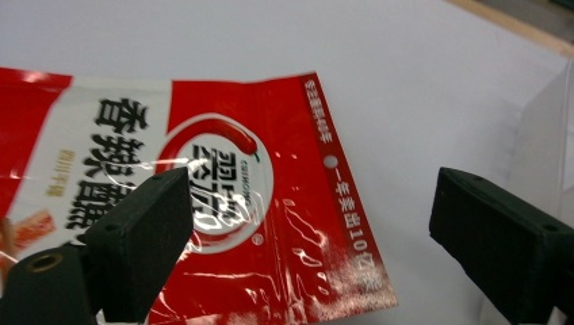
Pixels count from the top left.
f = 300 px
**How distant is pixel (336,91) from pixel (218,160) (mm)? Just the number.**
106

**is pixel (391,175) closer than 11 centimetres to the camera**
no

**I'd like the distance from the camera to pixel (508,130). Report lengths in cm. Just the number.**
22.9

